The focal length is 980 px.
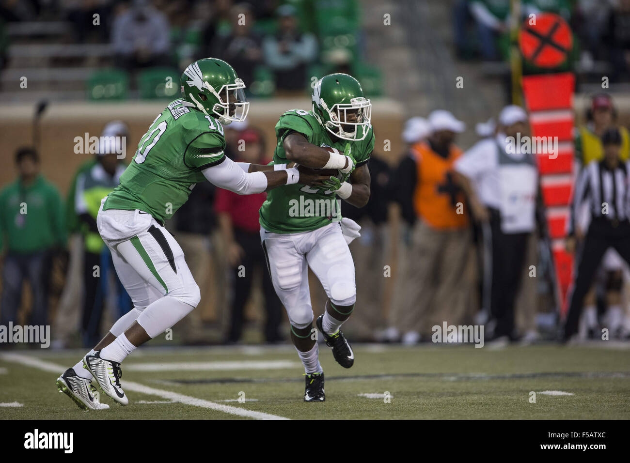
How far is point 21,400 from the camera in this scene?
5891mm

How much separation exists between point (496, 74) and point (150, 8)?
16.5ft

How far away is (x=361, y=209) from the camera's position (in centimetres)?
1008

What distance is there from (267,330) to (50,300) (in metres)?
2.60

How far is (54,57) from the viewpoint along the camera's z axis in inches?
562

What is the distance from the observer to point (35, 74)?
13.7 metres

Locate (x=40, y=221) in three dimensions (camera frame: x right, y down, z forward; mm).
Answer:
(-2868, -109, 10188)

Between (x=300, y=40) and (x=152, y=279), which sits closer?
(x=152, y=279)

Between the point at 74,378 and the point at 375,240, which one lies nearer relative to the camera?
the point at 74,378

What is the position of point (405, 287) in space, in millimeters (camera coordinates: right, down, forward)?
(949, 593, 10234)

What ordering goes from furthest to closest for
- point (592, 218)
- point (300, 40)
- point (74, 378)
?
point (300, 40) > point (592, 218) > point (74, 378)

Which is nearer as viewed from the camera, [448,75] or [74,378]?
[74,378]

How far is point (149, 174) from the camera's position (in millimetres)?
5449

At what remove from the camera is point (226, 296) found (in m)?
10.3

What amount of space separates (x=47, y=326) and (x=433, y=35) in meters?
7.09

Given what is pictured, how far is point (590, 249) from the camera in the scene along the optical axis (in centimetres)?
898

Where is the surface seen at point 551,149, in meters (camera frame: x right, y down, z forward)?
(2.39, -0.83, 9.86)

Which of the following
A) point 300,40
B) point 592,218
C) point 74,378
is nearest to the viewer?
point 74,378

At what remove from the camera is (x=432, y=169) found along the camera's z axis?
1008 centimetres

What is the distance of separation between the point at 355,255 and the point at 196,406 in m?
4.98

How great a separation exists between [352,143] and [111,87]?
738 centimetres

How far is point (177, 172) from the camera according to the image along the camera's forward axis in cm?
544

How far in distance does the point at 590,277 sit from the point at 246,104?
4.60 meters
